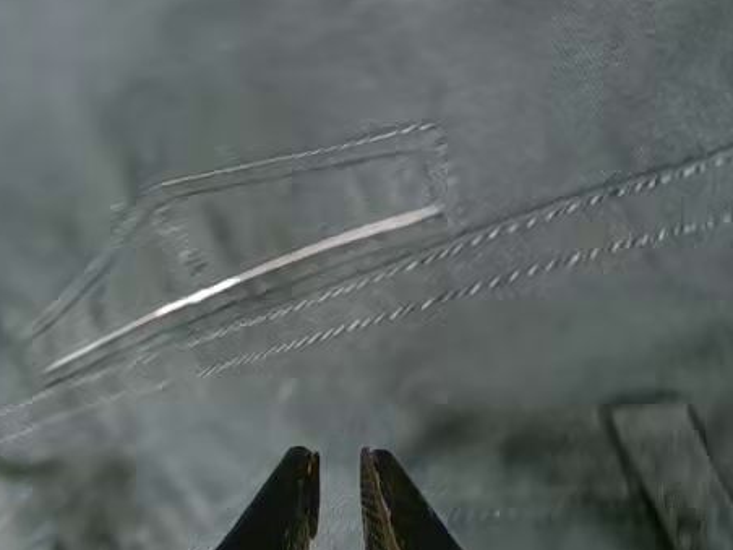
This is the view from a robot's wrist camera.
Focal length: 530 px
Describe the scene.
A close view of a piece of clothing fills the frame, with lines of stitching running diagonally across it and a pale, narrow strip beside them. Two dark, pointed gripper tips reach in from the bottom edge, and a strip of fabric like a belt loop shows at the lower right.
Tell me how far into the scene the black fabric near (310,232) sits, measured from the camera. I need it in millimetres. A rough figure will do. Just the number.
148
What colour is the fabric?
The fabric is a dark, faded grey.
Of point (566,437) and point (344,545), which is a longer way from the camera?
point (344,545)
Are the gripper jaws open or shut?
Slightly open
